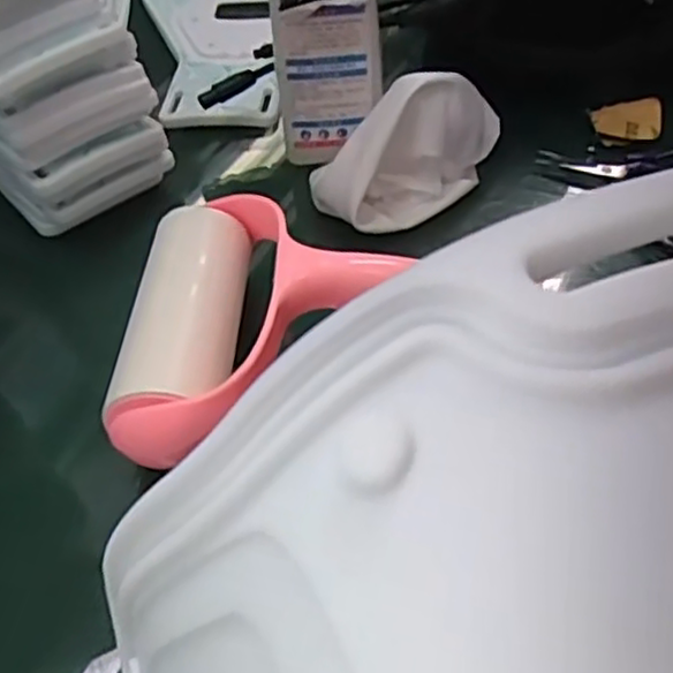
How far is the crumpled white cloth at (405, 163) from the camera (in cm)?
39.2
